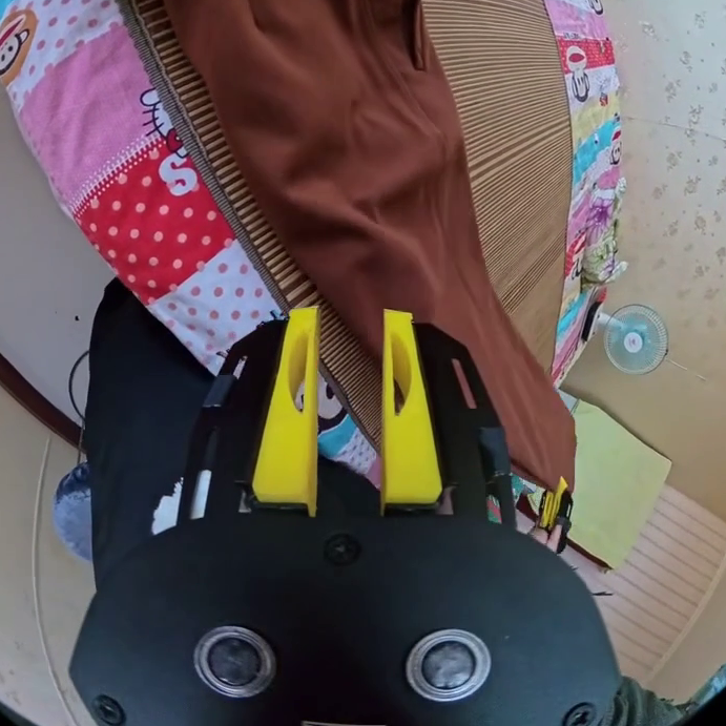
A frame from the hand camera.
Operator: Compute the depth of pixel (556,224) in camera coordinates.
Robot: About 58.1cm
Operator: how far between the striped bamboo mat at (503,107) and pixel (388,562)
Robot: About 54.8cm
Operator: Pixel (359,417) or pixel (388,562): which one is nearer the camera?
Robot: Pixel (388,562)
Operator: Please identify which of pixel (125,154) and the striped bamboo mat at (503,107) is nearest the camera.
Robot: Pixel (125,154)
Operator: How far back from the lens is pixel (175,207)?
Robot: About 18.0cm
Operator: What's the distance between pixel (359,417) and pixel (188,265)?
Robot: About 31.1cm
